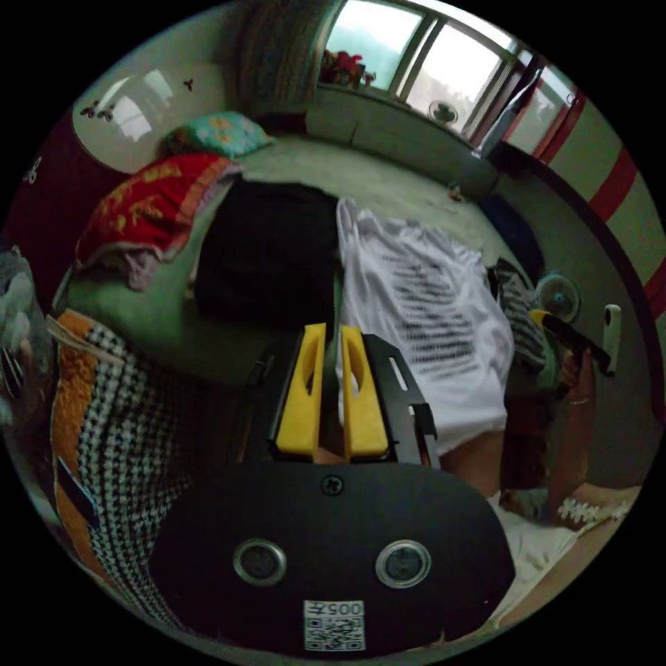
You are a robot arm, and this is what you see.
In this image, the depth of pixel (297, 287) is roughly 36 cm.
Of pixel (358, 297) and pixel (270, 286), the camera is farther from pixel (358, 297).
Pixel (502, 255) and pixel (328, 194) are 112 cm apart.
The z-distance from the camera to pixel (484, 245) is 81 cm.
